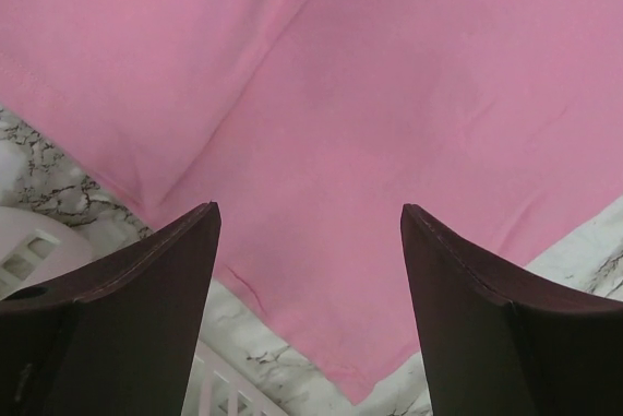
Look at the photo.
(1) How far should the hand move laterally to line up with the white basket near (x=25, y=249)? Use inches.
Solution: left by 5.7
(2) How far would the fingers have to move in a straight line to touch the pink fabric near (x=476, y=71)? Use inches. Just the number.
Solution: 5.8
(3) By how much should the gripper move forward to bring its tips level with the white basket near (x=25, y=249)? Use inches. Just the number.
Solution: 0.8
